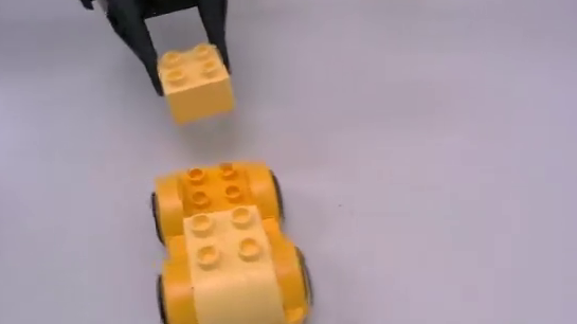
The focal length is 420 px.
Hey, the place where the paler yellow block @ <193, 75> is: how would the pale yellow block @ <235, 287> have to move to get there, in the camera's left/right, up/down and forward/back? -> 27 millimetres to the left, 94 millimetres up, 49 millimetres forward
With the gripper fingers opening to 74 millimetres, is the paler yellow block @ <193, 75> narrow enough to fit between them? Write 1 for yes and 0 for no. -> 1
